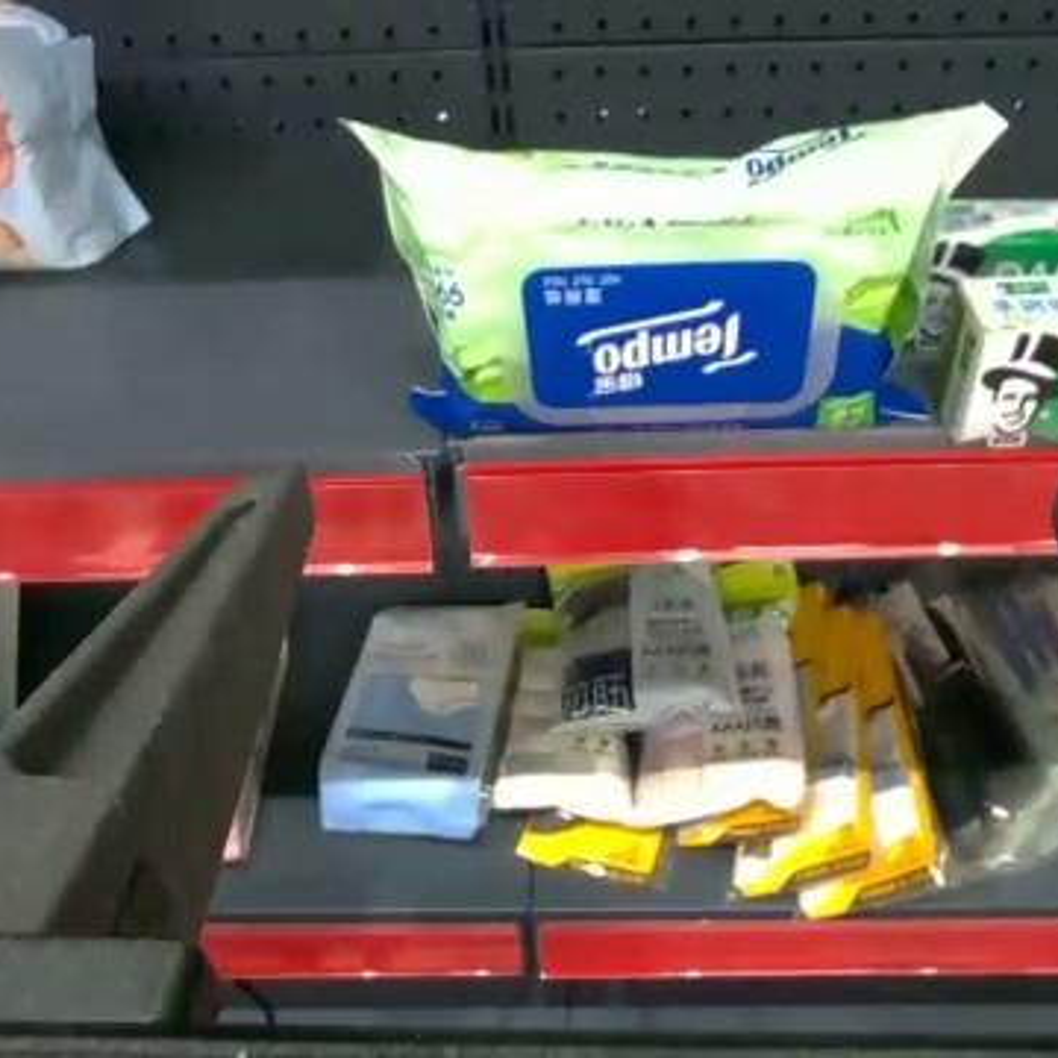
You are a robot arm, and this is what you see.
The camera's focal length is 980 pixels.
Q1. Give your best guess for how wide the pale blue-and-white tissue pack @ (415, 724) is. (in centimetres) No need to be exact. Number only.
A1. 12

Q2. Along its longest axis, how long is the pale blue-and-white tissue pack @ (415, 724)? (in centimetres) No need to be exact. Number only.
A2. 18

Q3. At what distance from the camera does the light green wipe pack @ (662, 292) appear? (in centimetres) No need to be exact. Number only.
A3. 32

